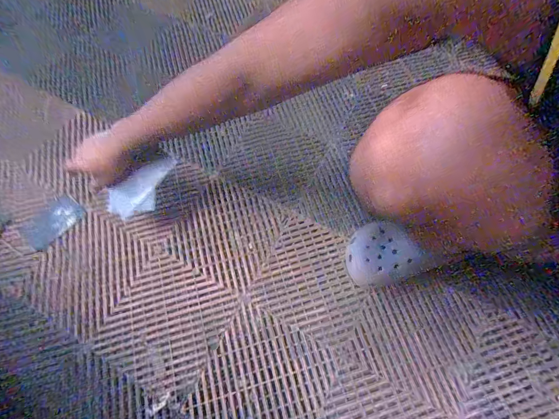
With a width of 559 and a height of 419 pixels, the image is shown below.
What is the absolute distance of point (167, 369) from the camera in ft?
1.675

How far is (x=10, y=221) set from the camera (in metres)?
0.632

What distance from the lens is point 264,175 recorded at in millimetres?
680

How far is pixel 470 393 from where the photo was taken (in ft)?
1.623

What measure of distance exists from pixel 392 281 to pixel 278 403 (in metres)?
0.287

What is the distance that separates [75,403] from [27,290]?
237mm

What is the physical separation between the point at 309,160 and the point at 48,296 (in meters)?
0.597

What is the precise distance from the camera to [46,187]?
67.0cm

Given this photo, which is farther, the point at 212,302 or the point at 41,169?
the point at 41,169

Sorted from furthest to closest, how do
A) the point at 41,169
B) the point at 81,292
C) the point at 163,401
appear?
the point at 41,169 → the point at 81,292 → the point at 163,401

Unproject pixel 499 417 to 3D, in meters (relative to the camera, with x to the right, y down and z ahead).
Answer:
(0.351, 0.332, 0.476)

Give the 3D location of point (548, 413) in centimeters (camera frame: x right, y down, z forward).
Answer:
(42.8, 32.5, 47.5)

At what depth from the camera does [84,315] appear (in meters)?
0.552

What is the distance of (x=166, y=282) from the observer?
0.575m

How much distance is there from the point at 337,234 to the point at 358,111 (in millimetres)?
314

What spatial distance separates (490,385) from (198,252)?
0.564m

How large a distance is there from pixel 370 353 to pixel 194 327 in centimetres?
31.4

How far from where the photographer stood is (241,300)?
0.562 meters

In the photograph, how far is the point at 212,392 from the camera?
1.622 feet

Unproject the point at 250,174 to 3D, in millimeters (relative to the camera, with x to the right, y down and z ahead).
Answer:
(-66, -79, 679)

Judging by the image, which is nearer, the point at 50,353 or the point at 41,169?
the point at 50,353

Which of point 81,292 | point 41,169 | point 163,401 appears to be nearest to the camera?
point 163,401
